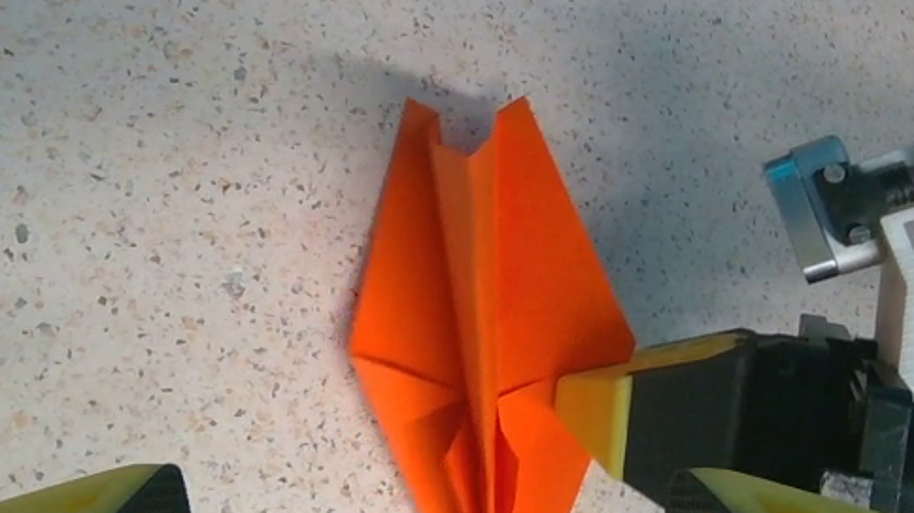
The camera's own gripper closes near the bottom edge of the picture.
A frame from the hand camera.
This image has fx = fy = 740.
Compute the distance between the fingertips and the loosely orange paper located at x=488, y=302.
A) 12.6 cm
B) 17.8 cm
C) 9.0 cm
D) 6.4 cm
B) 17.8 cm
